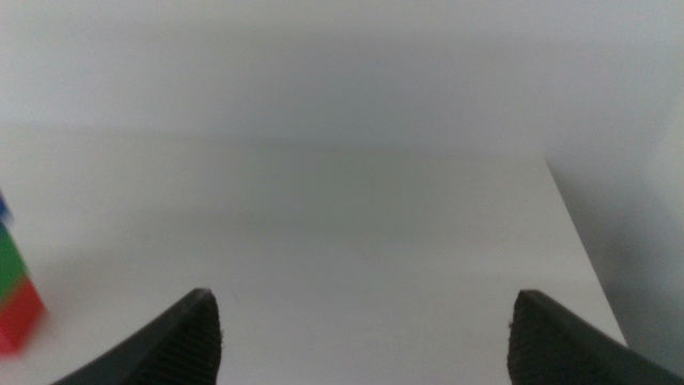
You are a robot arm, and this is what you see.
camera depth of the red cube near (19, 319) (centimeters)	39
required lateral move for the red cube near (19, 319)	left
